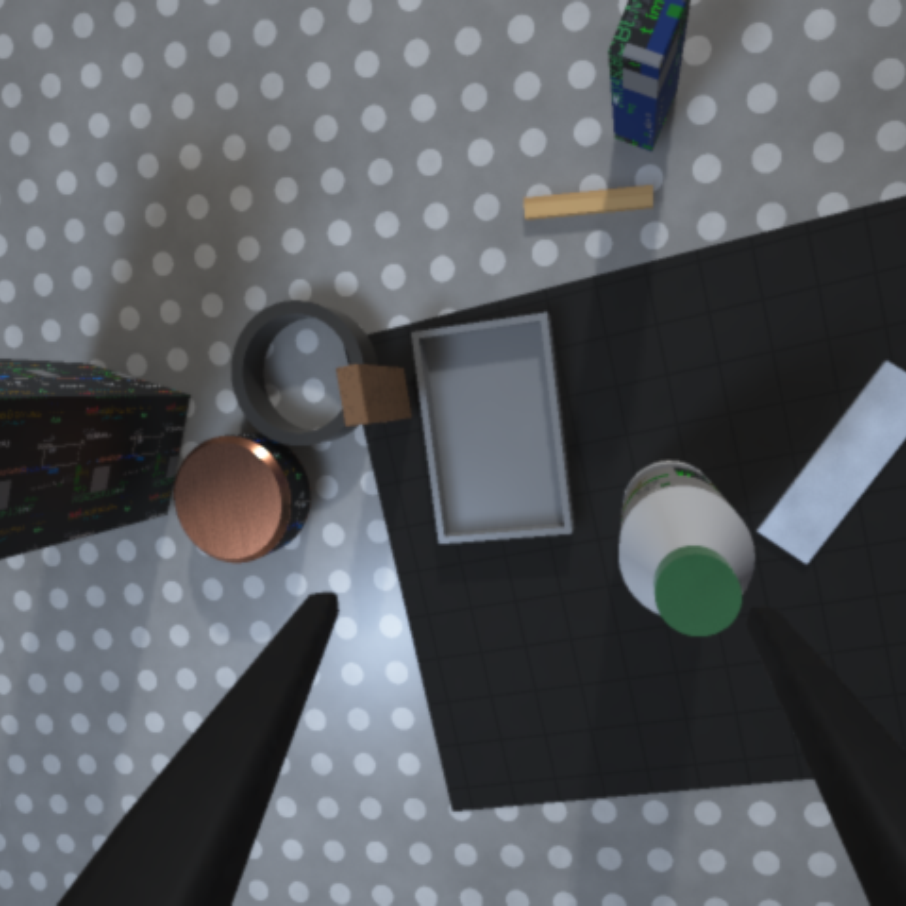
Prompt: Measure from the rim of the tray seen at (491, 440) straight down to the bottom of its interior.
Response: 12 mm

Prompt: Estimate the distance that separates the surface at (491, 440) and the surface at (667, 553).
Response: 185 mm

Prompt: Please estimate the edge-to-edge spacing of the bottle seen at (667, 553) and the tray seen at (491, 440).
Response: 32 mm

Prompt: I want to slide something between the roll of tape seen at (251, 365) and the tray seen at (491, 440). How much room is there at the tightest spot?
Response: 31 mm

